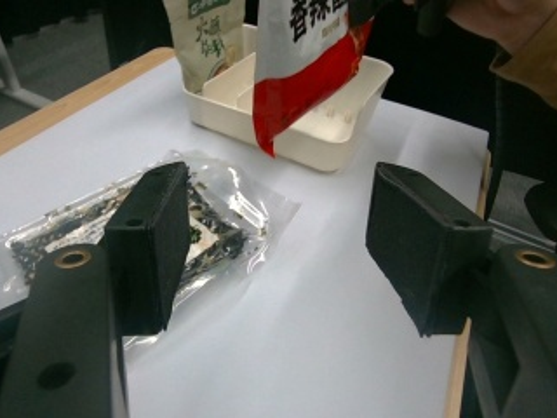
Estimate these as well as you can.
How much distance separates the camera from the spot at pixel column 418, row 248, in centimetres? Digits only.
8.7
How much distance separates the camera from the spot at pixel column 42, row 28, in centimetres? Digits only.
219.3
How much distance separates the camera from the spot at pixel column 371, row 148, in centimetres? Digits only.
50.2
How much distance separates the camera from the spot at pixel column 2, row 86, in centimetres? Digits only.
164.6
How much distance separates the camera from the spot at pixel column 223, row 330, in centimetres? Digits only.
30.0
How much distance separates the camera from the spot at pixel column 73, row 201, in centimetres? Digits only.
37.8
